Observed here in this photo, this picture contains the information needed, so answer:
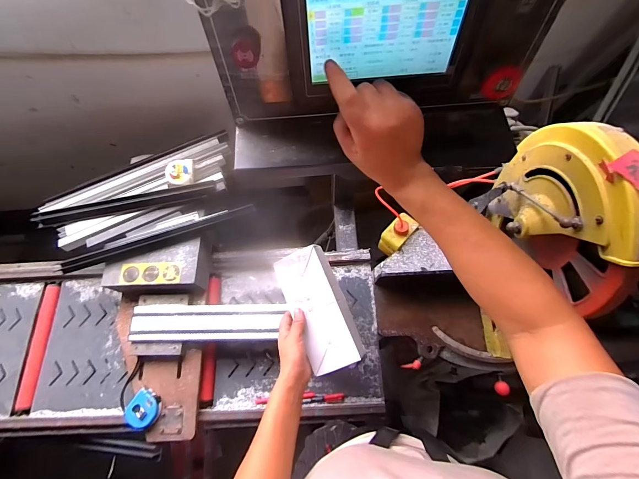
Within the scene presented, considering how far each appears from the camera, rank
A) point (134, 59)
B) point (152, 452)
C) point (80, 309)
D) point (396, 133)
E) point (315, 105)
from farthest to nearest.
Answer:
point (134, 59) > point (80, 309) > point (152, 452) > point (315, 105) > point (396, 133)

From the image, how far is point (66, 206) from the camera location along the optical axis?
31.39 inches

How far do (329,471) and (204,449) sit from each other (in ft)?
4.027

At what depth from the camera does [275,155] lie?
40.1 centimetres

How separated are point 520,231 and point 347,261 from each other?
1.327 feet

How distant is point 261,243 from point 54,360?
2.080 feet

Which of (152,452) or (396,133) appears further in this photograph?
(152,452)

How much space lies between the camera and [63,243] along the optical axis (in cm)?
75.3

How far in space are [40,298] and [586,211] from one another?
3.983 feet

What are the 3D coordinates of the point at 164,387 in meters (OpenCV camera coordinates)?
(-0.353, 0.338, 0.719)

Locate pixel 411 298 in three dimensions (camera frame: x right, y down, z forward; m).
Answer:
(0.237, 0.153, 0.819)

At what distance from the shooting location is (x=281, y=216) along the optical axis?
113.2 centimetres

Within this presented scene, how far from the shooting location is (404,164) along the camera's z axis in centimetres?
34.8

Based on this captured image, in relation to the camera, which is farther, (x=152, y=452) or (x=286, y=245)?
(x=286, y=245)

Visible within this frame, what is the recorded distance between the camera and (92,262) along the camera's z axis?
0.760 meters

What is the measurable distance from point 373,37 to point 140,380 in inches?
31.89

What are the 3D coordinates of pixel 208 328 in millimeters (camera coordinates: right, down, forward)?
(-249, 201, 710)

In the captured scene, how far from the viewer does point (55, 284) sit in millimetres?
852

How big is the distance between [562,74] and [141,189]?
1.199 m

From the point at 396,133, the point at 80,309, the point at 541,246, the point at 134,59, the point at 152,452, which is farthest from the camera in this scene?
the point at 134,59

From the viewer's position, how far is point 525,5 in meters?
0.315

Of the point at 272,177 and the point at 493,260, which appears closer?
the point at 493,260

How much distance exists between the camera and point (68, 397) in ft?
2.502
